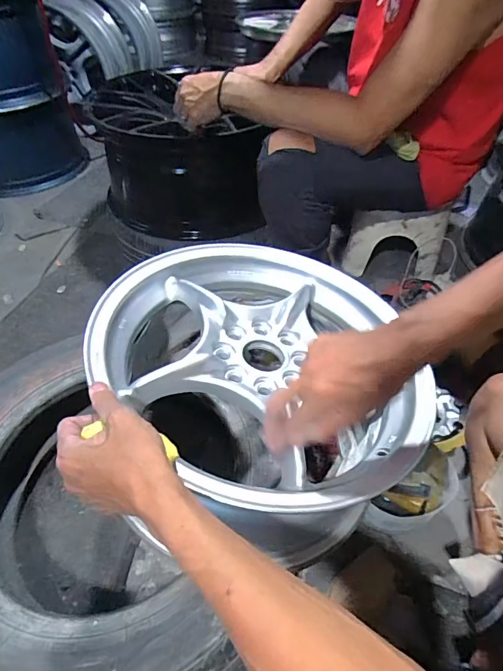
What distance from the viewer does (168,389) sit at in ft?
1.45

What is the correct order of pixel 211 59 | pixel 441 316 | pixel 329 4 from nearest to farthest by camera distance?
pixel 441 316, pixel 329 4, pixel 211 59

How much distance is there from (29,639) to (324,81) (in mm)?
1194

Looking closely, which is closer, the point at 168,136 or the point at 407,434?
the point at 407,434

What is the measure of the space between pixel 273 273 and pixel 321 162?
0.701 ft

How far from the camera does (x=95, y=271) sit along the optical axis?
1123mm

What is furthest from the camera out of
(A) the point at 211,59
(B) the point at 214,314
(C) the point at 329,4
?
(A) the point at 211,59

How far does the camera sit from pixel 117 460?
1.028 feet

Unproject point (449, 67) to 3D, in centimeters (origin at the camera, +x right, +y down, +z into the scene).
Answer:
(30.3, -41.1, 62.4)

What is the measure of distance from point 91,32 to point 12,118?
1.603 feet

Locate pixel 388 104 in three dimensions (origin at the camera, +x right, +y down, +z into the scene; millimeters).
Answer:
(213, -358, 632)

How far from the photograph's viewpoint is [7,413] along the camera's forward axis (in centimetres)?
63.5

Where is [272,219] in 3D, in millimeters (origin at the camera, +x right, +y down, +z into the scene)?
(39, -222, 777)

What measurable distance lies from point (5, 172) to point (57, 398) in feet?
3.10

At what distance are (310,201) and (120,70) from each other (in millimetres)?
1330

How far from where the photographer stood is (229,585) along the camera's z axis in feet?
0.83

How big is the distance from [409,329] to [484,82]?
59.9cm

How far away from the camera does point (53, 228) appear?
1202mm

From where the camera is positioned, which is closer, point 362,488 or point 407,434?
point 362,488

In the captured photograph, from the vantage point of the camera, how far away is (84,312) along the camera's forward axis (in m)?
1.02

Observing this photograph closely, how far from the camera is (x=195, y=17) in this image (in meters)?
1.92

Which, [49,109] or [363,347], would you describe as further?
[49,109]

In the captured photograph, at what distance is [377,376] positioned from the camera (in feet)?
1.17
